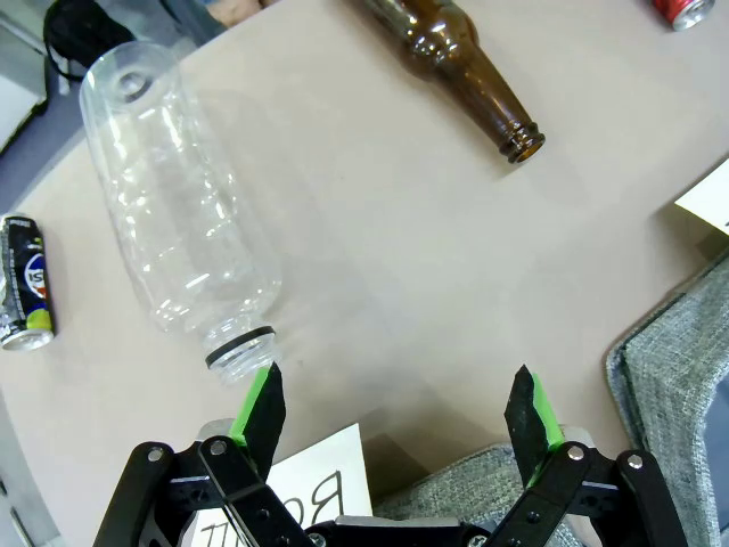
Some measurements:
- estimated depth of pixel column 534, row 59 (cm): 24
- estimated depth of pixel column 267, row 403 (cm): 12
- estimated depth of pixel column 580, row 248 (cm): 23
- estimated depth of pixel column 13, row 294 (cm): 25
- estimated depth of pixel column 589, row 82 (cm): 23
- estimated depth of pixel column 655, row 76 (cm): 23
